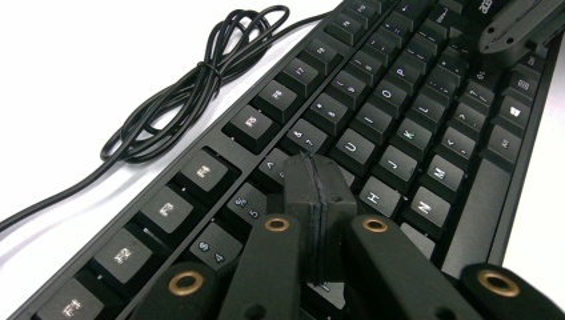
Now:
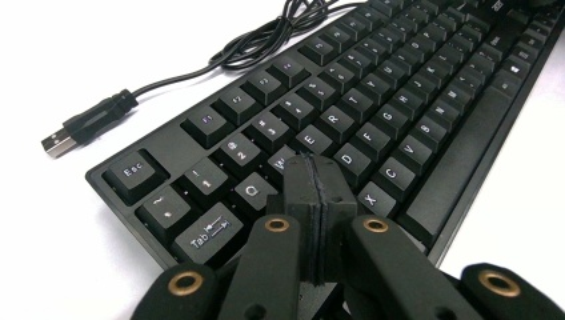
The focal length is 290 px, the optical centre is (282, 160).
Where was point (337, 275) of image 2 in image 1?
on the gripper
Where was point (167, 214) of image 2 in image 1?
out of view
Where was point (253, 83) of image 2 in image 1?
[152, 213]
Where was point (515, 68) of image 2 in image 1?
[514, 110]
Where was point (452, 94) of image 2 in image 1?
[438, 172]
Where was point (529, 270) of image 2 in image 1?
out of view
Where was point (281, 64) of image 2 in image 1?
[196, 167]
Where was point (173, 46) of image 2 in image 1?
[55, 125]
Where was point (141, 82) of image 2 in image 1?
[2, 200]
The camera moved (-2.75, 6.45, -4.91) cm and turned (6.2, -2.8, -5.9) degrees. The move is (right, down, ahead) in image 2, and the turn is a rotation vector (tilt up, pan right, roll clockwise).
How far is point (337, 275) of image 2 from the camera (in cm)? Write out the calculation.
In image 1: it moves with the camera, so can't triangulate
Depth by eye ≈ 8.0 cm
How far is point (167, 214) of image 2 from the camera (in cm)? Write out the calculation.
In image 1: out of view, so can't triangulate
Depth by eye ≈ 10.7 cm
